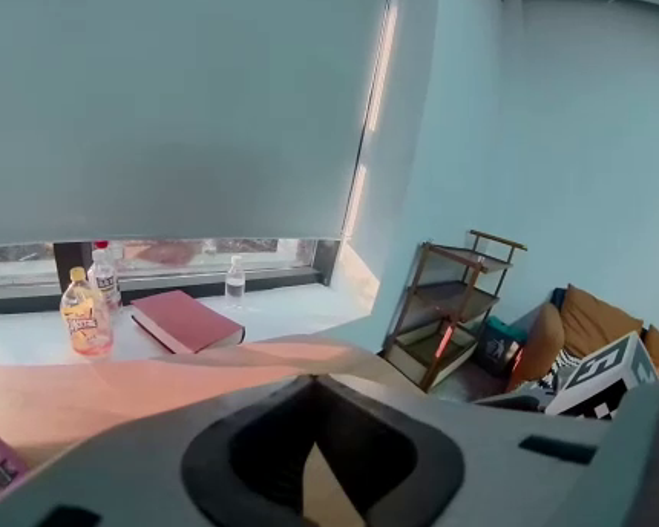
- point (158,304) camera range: 527 millimeters
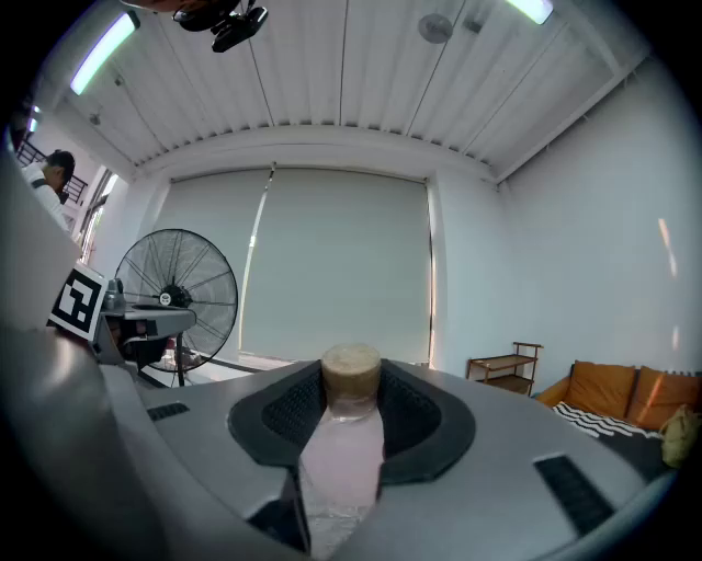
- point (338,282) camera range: 1449 millimeters
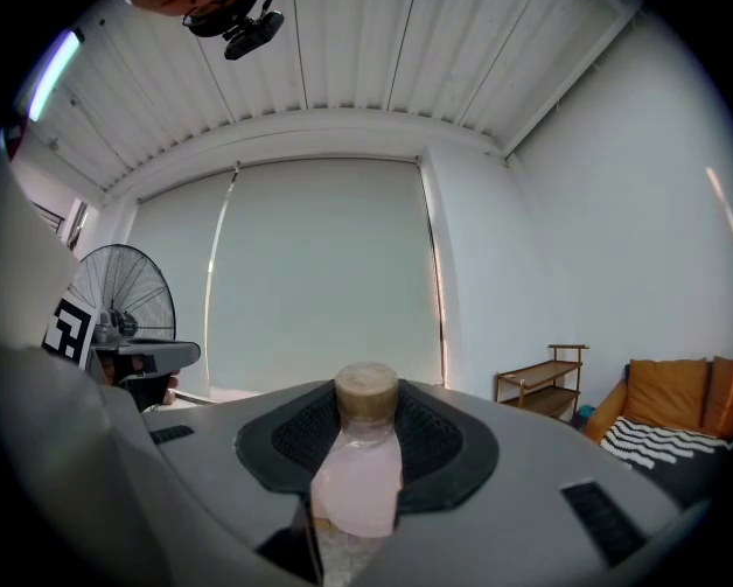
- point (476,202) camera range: 1199 millimeters
